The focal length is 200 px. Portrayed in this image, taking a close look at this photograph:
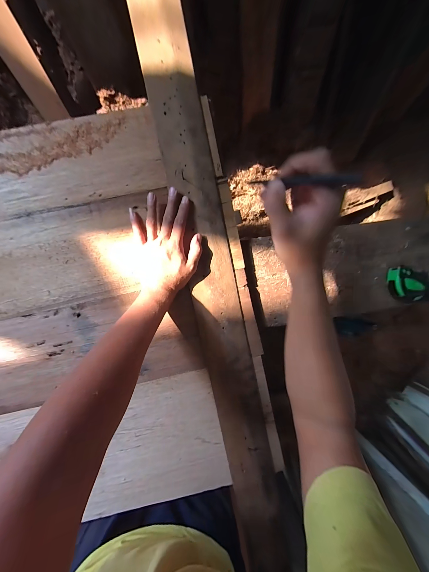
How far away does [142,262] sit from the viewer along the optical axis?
391 millimetres

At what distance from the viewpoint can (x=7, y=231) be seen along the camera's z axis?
390 mm

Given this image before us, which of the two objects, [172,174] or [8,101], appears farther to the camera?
[8,101]

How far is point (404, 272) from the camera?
42.5cm

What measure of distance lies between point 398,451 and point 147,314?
1740 millimetres

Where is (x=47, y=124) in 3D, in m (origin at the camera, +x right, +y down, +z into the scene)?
(-0.308, -0.299, 0.377)

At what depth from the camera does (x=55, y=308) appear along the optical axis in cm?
40.9

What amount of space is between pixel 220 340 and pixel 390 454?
1597mm

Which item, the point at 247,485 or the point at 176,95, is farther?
the point at 247,485

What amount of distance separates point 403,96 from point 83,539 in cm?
169.1

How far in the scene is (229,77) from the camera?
0.582 m

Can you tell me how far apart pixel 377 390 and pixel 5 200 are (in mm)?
1878

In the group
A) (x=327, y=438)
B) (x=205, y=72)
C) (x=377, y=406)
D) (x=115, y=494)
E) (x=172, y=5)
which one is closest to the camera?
(x=327, y=438)

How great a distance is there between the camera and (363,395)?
1.335 meters

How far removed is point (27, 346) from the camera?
0.412 m

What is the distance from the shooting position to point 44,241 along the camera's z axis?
397 mm

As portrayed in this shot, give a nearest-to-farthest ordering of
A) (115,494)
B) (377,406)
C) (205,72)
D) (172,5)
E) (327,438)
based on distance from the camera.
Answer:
1. (327,438)
2. (172,5)
3. (115,494)
4. (205,72)
5. (377,406)

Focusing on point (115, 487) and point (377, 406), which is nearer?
point (115, 487)

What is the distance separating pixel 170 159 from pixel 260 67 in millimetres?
474

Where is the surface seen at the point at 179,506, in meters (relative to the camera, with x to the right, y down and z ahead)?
(-0.083, 0.515, 0.477)

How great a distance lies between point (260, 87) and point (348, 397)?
82.1 cm

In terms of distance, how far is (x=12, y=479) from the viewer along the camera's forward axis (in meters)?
0.157

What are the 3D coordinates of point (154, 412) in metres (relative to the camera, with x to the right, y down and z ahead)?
(-0.128, 0.271, 0.438)
